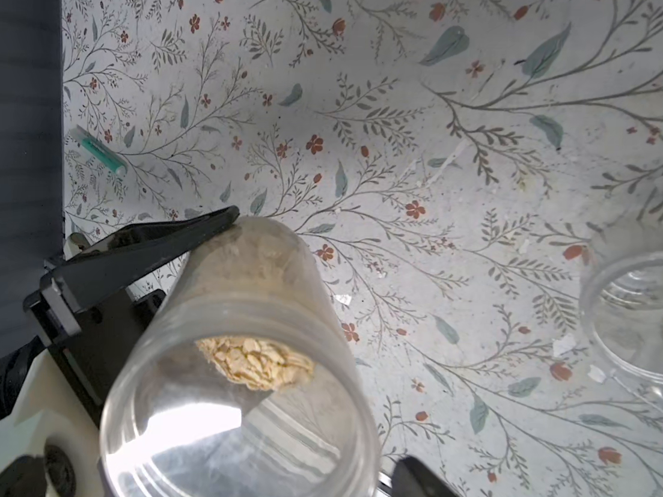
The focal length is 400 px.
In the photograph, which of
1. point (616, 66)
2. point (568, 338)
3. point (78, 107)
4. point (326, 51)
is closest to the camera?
point (616, 66)

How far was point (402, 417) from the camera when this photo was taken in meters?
0.396

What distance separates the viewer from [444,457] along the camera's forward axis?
0.385m

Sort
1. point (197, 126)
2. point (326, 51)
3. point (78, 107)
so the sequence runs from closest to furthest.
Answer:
point (326, 51) < point (197, 126) < point (78, 107)

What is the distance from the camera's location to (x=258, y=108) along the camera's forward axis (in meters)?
0.409

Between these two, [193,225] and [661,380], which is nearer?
[193,225]

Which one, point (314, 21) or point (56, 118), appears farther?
point (56, 118)

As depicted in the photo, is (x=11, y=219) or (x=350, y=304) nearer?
(x=350, y=304)

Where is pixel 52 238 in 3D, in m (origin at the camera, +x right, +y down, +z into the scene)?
(-0.513, -0.018, 0.646)

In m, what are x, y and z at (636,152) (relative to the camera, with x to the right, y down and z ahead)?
(0.174, -0.053, 0.303)

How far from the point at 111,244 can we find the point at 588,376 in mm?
324

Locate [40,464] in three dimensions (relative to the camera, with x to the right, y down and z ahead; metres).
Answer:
(-0.067, 0.048, 0.080)

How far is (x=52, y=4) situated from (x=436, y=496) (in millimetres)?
778

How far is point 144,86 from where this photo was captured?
47.6cm

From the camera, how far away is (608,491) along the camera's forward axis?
0.339 m

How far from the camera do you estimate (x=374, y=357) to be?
0.399 metres

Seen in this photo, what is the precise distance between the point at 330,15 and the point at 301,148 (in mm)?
108

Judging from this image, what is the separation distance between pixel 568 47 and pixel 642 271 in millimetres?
138

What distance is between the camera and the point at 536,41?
313 millimetres

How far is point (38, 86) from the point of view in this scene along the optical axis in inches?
22.22

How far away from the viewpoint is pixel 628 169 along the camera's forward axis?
306 mm

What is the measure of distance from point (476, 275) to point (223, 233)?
0.237m

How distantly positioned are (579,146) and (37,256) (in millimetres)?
755
